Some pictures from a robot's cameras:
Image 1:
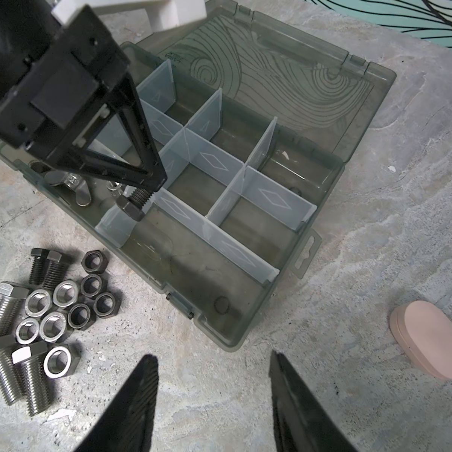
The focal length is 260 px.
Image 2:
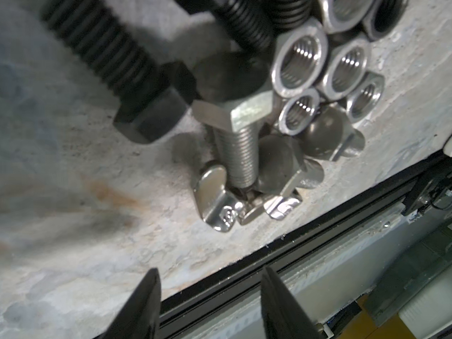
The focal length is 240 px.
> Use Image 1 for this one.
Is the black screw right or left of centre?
Left.
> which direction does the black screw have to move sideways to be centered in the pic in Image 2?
Right.
